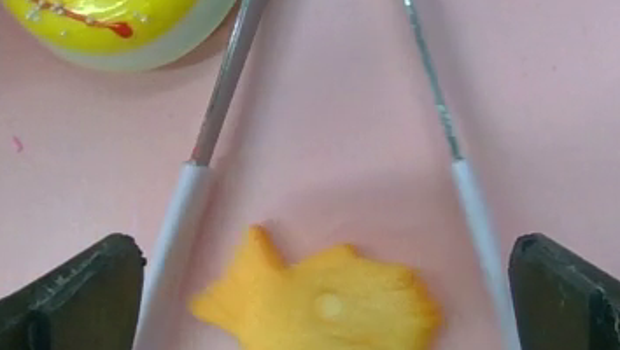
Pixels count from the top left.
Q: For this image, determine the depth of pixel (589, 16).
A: 18.6cm.
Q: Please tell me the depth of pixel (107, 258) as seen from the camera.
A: 13.0cm.
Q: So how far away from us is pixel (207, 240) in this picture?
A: 20.7cm.
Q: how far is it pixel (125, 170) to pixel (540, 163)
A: 11.1cm.
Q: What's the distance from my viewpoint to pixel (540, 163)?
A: 18.9cm.
